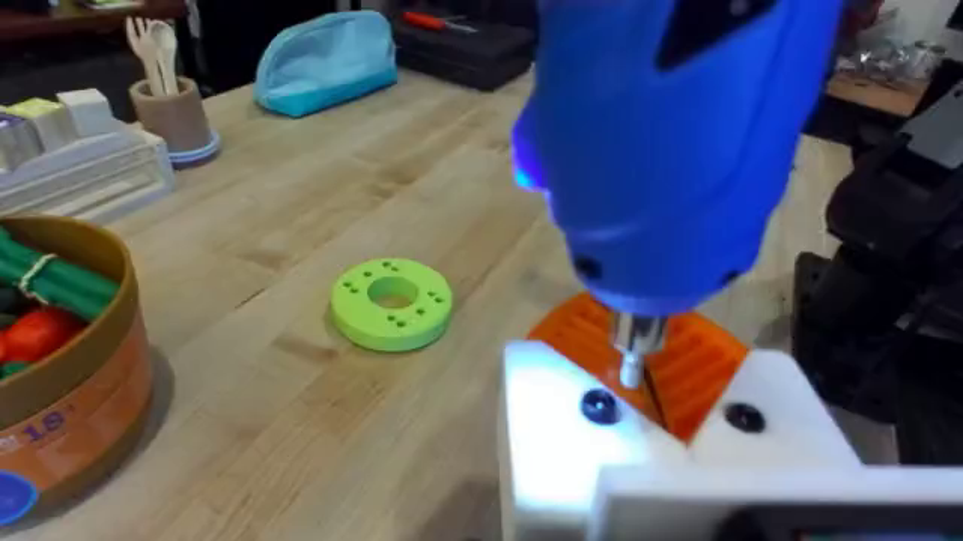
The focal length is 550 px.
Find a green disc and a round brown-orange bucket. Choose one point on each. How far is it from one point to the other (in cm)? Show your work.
Green disc: pixel (388, 293), depth ≈ 42.0 cm
Round brown-orange bucket: pixel (75, 403), depth ≈ 24.3 cm
Gap across the image ≈ 11.9 cm
Depth gap = 42.0 - 24.3 = 17.7 cm
Straight-line distance = sqrt(gap across the image^2 + depth gap^2) = sqrt(11.9^2 + 17.7^2) = 21.3 cm
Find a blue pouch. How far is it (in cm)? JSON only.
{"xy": [325, 65], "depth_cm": 68.7}
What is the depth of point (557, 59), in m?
0.108
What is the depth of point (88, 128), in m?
0.461
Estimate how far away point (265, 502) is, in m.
0.288
